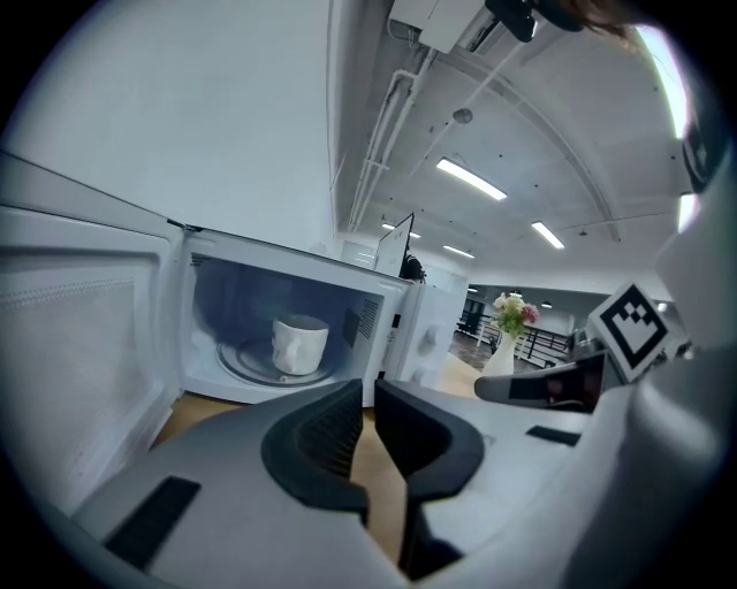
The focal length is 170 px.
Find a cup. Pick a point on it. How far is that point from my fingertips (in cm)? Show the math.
Where the fingertips would meet: pixel (379, 375), depth: about 11.0 cm
Cup: pixel (299, 345), depth: about 26.2 cm
Forward = object depth - fingertip depth = 26.2 - 11.0 = 15.2 cm
Right of the fingertips: about -11.7 cm
Down from the fingertips: about 2.8 cm
Total distance = sqrt(forward^2 + right^2 + down^2) = sqrt(15.2^2 + (-11.7)^2 + 2.8^2) = 19.4 cm
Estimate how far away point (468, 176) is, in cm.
200.2
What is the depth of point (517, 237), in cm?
445.5
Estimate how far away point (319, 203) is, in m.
1.82
